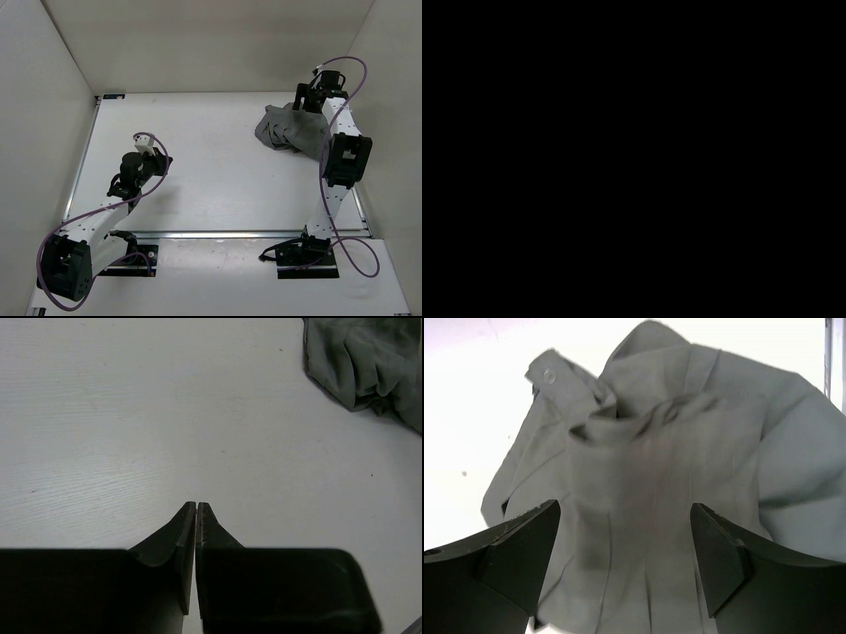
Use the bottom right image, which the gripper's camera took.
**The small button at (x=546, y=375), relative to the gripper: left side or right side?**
My answer: left.

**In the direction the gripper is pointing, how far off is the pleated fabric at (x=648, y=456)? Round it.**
Estimated 7 centimeters.

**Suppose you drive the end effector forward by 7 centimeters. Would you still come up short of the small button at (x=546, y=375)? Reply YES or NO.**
YES

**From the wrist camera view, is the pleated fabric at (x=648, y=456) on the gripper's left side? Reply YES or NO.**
NO

